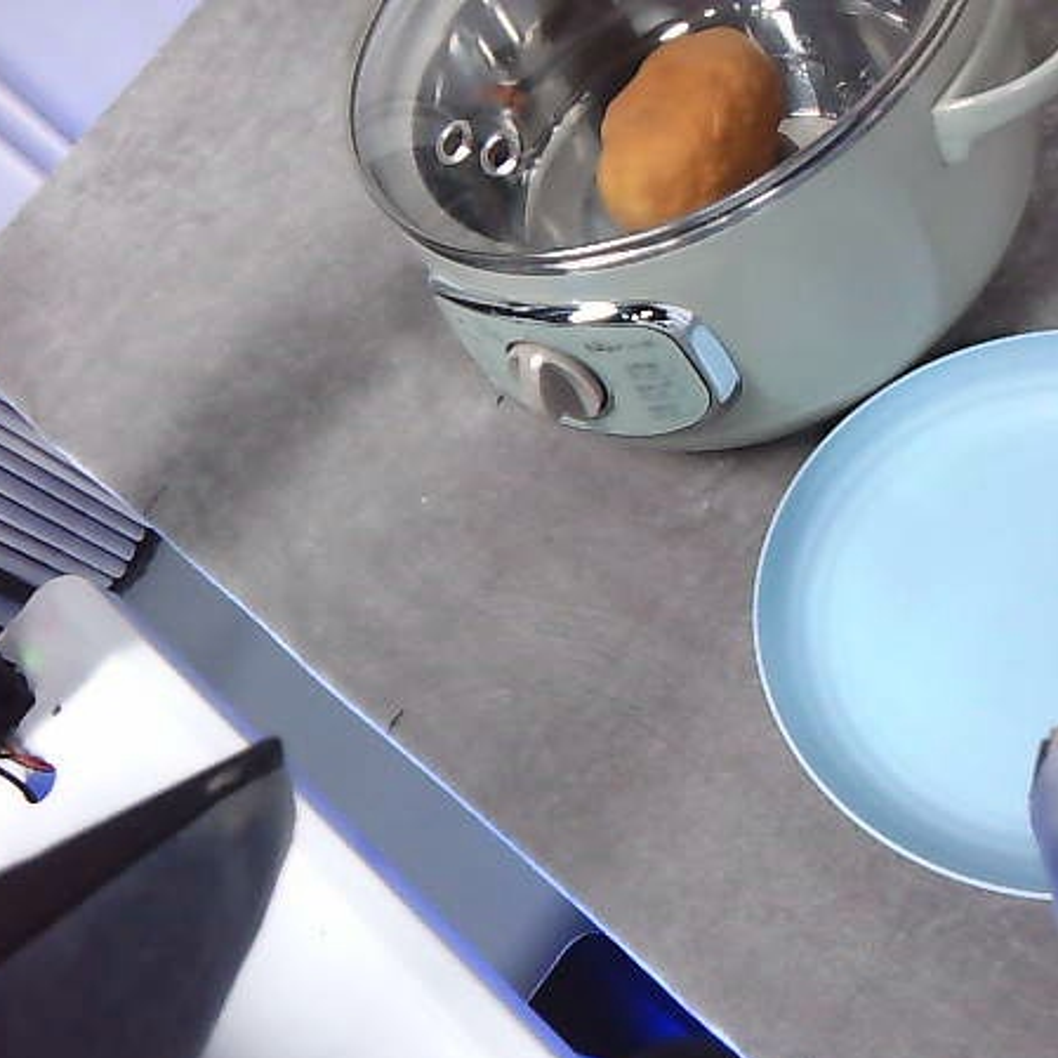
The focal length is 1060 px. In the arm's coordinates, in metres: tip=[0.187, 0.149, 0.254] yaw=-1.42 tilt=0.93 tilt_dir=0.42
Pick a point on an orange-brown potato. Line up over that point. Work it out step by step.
Orange-brown potato: at (691, 128)
Where the gripper would land: (914, 1008)
Gap right in the picture ≈ -0.037 m
Gap up in the picture ≈ 0.285 m
Picture right, in the arm's axes = (cos(yaw), sin(yaw)) = (cos(-1.42), sin(-1.42)) = (0.150, -0.989)
Picture up, in the arm's axes = (-sin(yaw), cos(yaw)) = (0.989, 0.150)
Move = gap right · picture right + gap up · picture up = -0.037 · (0.150, -0.989) + 0.285 · (0.989, 0.150) = (0.276, 0.079) m
New position = tip + move = (0.187, 0.149) + (0.276, 0.079) = (0.463, 0.228) m
Length of the move = √(0.276² + 0.079²) = 0.287 m
Lined up before moving (within 0.02 m)? 0.287 ≥ 0.02, so no
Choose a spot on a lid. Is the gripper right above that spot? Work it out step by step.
Lid: at (484, 95)
Where the gripper would land: (914, 1008)
Gap right in the picture ≈ -0.135 m
Gap up in the picture ≈ 0.359 m
Picture right, in the arm's axes = (cos(yaw), sin(yaw)) = (cos(-1.42), sin(-1.42)) = (0.150, -0.989)
Picture up, in the arm's axes = (-sin(yaw), cos(yaw)) = (0.989, 0.150)
Move = gap right · picture right + gap up · picture up = -0.135 · (0.150, -0.989) + 0.359 · (0.989, 0.150) = (0.335, 0.187) m
New position = tip + move = (0.187, 0.149) + (0.335, 0.187) = (0.522, 0.336) m
Length of the move = √(0.335² + 0.187²) = 0.384 m
Lined up (within 0.02 m)? 0.384 ≥ 0.02, so no
